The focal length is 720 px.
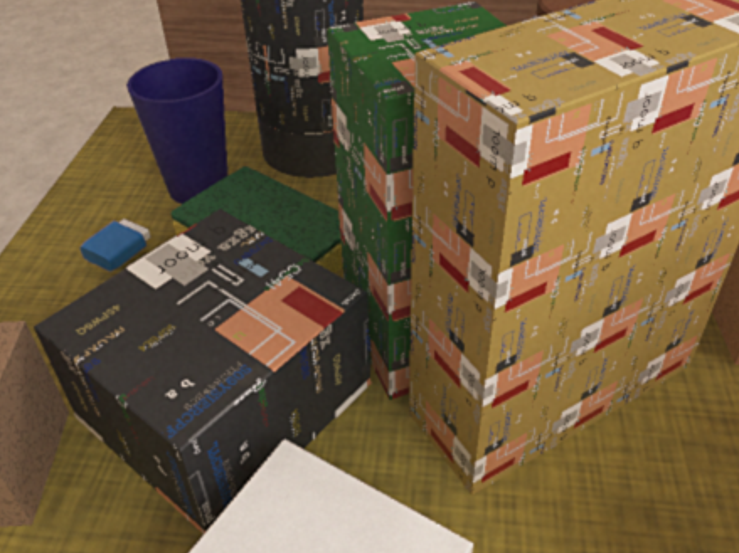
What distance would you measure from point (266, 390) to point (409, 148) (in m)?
0.127

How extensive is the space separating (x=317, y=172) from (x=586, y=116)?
35.0 centimetres

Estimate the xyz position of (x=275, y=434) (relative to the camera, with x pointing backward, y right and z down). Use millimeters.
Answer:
(-356, -46, 76)

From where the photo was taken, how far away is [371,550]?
291 mm

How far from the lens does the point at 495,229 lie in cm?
25.2

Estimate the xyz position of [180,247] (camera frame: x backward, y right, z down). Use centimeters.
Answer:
(-39.4, -10.2, -1.6)

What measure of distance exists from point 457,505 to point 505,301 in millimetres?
135

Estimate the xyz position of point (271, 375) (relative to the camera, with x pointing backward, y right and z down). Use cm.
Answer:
(-33.0, -4.4, 4.5)

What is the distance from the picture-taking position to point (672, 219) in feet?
1.002

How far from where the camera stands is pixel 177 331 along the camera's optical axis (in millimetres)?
349

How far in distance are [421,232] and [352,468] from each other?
142mm

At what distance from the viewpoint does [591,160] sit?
250 mm

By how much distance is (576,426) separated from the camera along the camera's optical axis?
0.383m

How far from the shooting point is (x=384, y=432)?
393 mm

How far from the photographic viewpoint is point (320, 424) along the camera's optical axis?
0.389 m

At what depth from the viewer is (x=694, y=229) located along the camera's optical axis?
0.321m
